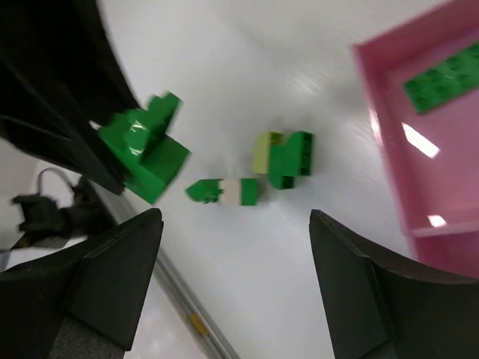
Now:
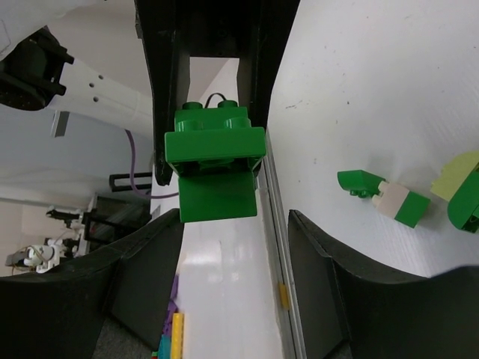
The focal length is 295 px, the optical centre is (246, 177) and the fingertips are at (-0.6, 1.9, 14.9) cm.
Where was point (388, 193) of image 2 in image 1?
[227, 187]
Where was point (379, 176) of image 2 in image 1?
[216, 178]
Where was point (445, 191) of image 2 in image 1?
[262, 167]
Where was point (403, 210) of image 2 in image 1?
[244, 195]
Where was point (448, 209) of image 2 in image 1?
[269, 179]
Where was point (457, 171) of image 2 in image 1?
[261, 149]
